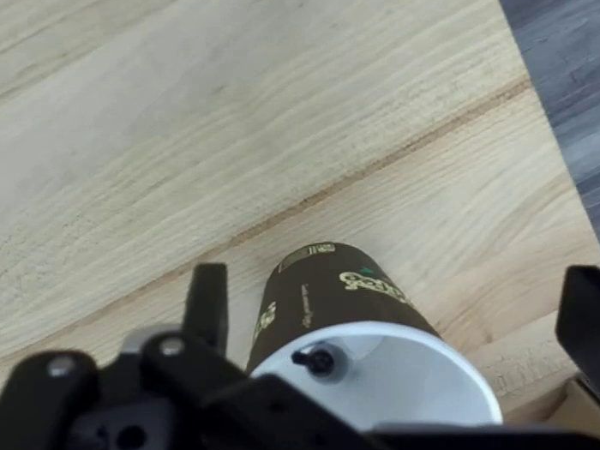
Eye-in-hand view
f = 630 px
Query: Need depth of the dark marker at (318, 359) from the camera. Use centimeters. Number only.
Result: 28.1
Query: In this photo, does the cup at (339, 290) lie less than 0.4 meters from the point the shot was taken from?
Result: yes
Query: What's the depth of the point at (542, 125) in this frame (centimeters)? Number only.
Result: 28.1
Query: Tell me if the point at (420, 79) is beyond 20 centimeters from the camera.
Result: yes
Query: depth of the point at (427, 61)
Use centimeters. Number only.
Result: 26.8
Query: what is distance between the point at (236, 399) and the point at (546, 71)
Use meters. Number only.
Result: 1.209
